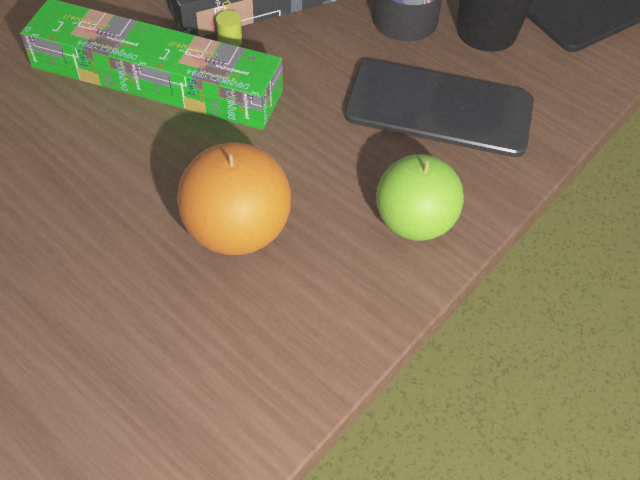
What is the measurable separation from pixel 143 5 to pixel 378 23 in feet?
0.703

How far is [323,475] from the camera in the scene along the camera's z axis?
1.156 metres

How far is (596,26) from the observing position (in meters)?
0.722

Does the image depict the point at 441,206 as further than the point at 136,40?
No

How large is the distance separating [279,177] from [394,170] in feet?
0.269

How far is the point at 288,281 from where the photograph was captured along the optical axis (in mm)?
568

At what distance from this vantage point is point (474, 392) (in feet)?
4.056

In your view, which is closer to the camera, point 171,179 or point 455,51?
point 171,179

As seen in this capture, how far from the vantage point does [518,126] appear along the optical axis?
25.55 inches

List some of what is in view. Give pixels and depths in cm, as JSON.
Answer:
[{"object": "box", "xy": [154, 62], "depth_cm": 63.5}, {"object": "cylinder", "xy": [229, 28], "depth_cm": 68.3}]

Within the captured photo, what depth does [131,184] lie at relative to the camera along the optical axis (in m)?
0.614

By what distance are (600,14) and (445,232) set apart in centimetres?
30.3

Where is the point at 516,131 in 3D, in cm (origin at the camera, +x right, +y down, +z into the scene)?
(15.8, -8.7, 64.6)

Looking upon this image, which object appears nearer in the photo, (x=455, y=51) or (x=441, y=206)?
(x=441, y=206)

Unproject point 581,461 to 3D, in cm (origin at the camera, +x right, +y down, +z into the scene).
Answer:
(38.3, 32.5, 117.9)

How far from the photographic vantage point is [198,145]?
25.12 inches

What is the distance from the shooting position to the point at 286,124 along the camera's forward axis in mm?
654

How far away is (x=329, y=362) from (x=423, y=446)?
0.704 metres
